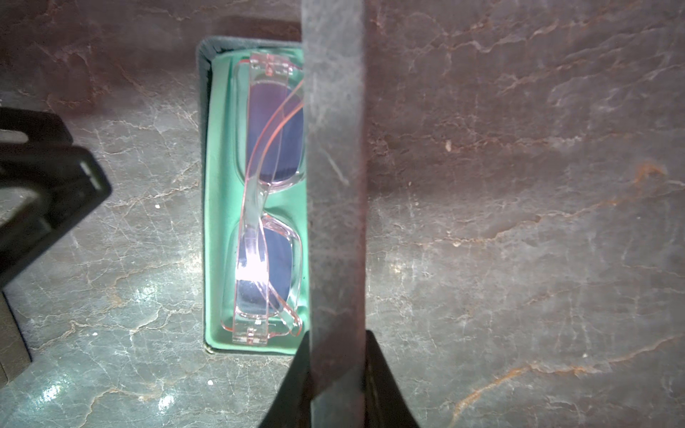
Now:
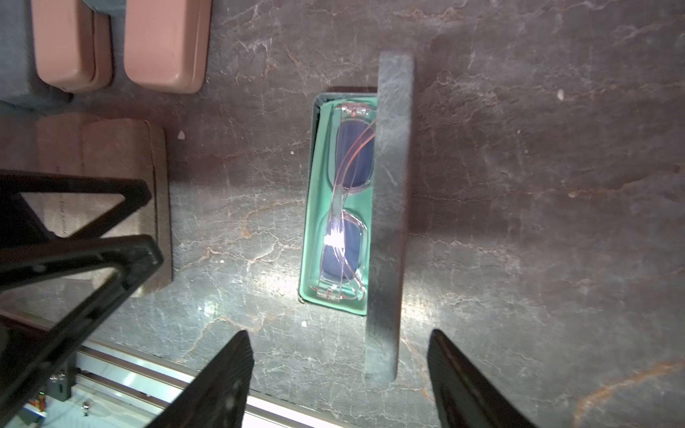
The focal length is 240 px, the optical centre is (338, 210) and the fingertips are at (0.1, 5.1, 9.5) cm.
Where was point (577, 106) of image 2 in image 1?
[462, 158]
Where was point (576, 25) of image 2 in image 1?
[464, 68]
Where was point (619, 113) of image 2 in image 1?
[498, 167]
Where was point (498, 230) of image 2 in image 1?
[392, 280]
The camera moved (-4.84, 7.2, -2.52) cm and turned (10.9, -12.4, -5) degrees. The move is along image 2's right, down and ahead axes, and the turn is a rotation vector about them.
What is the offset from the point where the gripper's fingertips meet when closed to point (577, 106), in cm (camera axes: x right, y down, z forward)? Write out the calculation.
In image 1: (462, 158)
Lens distortion: small
Without the rotation = (462, 158) rotated by (-10.9, 12.4, 5) degrees = (537, 215)
Disparity in y = 215 - 106 = 109 px
Pixels from centre = 215 - 210 = 5 px
Depth = (focal length * move down - pixels from centre * move ahead) / disparity = (240 * 7.2 - 5 * (-2.52)) / 109 = (1728 - (-12.6)) / 109 = 1740.6 / 109 = 16.0 cm
Right of the camera ~ 16.0 cm
Down from the camera ~ -6.5 cm
Offset = (right, down, depth) - fingertips = (16.0, -6.5, 16.0) - (0.1, 5.1, 9.5) = (15.9, -11.6, 6.5) cm
Would the fingertips close on that exact spot? no
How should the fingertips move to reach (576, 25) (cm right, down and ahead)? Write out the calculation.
In image 1: (464, 68)
Lens distortion: small
Without the rotation = (464, 68) rotated by (-10.9, 12.4, 5) degrees = (535, 122)
Disparity in y = 122 - 25 = 97 px
Pixels from centre = 122 - 210 = -88 px
Depth = (focal length * move down - pixels from centre * move ahead) / disparity = (240 * 7.2 - (-88) * (-2.52)) / 97 = (1728 - 221.76) / 97 = 1506.24 / 97 = 15.5 cm
Right of the camera ~ 15.4 cm
Down from the camera ~ -11.1 cm
Offset = (right, down, depth) - fingertips = (15.4, -11.1, 15.5) - (0.1, 5.1, 9.5) = (15.3, -16.2, 6.0) cm
Would the fingertips close on that exact spot? no
